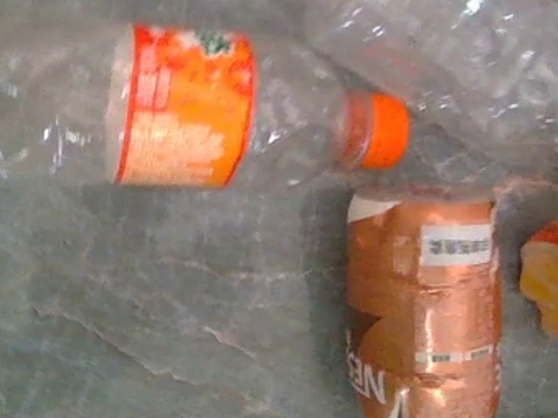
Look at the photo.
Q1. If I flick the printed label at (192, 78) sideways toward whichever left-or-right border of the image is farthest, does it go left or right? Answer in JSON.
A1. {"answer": "right"}

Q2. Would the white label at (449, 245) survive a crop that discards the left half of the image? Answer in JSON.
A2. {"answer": "yes"}

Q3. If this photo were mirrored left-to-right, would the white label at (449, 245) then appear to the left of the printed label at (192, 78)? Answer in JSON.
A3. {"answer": "yes"}

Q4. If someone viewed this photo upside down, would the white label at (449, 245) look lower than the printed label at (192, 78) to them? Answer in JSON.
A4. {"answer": "no"}

